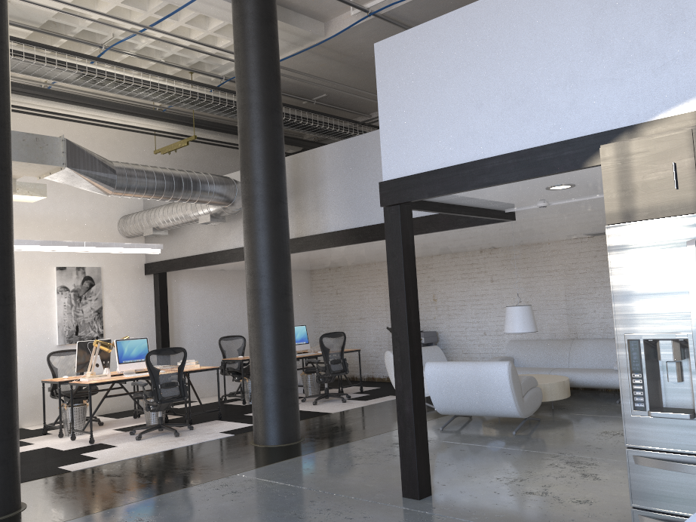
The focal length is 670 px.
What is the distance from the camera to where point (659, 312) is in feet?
10.4

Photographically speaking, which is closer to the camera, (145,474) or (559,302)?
(145,474)

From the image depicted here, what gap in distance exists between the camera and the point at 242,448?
23.6 ft

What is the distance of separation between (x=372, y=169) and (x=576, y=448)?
12.2 ft

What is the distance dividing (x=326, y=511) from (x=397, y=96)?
10.2ft

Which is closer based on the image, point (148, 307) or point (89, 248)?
point (89, 248)

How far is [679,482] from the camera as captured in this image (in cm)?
311

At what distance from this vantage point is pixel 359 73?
35.3 ft

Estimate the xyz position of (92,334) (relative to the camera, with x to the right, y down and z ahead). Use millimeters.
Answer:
(-4002, 1151, 10384)

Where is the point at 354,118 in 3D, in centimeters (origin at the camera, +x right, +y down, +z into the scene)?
(13, -283, 1327)

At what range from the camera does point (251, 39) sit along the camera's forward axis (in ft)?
24.8

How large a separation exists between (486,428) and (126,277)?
6.43m

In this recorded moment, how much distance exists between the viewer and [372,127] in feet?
41.5

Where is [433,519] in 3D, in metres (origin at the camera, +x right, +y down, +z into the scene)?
(0.57, 1.72, 4.47)

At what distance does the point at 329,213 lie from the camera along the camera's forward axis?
835cm

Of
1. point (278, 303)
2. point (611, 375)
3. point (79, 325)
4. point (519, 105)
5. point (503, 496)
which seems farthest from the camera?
point (79, 325)

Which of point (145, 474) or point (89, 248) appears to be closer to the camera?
point (145, 474)

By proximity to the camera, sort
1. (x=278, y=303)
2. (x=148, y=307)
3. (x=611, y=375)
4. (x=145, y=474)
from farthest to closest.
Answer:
(x=148, y=307) > (x=611, y=375) > (x=278, y=303) > (x=145, y=474)

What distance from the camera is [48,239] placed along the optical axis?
10063 mm

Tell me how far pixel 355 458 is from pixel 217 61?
21.0 ft

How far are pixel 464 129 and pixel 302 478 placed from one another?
3.22 meters

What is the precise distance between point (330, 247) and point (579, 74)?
180 inches

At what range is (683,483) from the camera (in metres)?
3.10
